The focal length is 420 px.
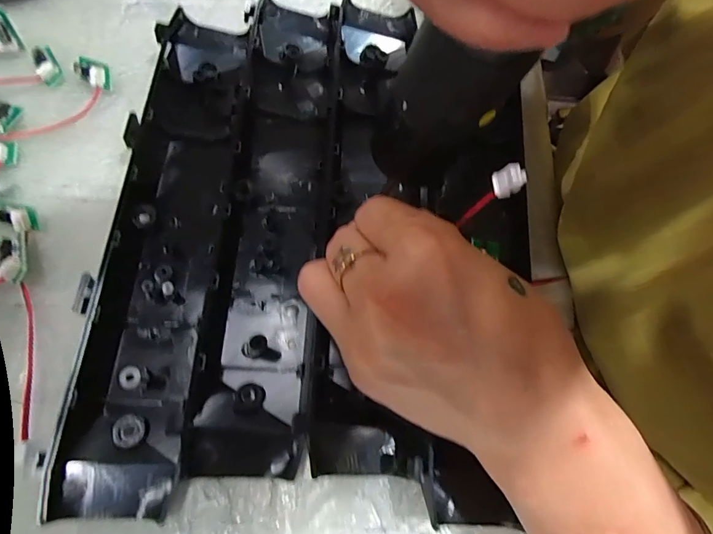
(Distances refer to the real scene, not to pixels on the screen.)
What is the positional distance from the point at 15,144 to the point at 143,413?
18.0 centimetres

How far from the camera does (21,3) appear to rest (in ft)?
0.929

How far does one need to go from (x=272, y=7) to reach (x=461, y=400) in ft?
0.875

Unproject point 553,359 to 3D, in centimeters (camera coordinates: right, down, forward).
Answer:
(6.5, 3.1, 13.8)

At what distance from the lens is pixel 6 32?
0.853 ft

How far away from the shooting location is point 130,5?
28.9cm

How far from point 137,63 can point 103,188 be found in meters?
0.094

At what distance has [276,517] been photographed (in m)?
0.183

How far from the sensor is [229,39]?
27.2 cm

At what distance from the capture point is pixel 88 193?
0.786ft

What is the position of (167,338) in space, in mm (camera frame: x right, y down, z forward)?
(-94, 36, 207)

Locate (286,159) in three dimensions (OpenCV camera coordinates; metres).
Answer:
(-0.041, -0.063, 0.242)

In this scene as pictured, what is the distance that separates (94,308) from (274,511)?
122mm

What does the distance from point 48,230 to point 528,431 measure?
25.6 cm

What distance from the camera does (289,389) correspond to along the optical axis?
0.198 metres

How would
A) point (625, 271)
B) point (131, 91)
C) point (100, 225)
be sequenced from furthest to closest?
point (131, 91) → point (100, 225) → point (625, 271)

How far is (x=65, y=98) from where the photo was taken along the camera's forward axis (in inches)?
10.36

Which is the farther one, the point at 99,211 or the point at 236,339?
the point at 99,211

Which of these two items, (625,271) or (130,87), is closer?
(625,271)

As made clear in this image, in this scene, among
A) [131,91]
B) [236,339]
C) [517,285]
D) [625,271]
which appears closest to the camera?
[517,285]

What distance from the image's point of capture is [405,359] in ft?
0.427

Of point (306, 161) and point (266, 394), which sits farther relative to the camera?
point (306, 161)

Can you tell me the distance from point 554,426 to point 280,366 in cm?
12.2
